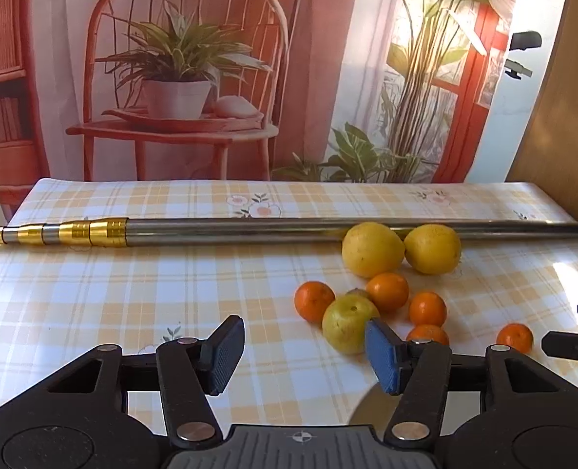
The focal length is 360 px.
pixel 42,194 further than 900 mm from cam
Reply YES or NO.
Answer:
NO.
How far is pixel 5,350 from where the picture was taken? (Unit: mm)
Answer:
The camera is separated from pixel 5,350 by 228 mm.
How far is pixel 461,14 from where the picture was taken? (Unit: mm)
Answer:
Pixel 461,14 lies at roughly 604 mm from the camera.
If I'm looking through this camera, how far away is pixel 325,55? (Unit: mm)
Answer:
The picture puts pixel 325,55 at a depth of 661 mm.
